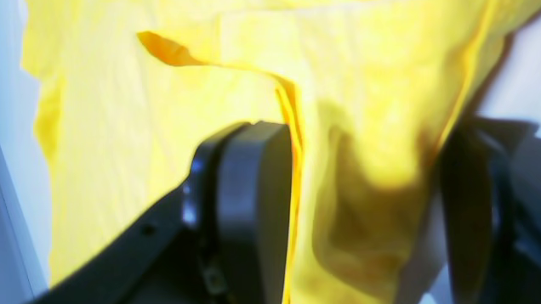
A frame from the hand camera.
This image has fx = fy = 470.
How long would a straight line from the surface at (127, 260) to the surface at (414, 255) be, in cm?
7 centimeters.
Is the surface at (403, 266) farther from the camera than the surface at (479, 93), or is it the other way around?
The surface at (403, 266).
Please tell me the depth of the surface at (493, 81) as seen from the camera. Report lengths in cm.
9 centimeters.
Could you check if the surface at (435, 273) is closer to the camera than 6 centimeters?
No.
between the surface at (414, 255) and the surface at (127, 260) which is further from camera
The surface at (414, 255).
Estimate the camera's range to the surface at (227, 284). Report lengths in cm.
9 centimeters.
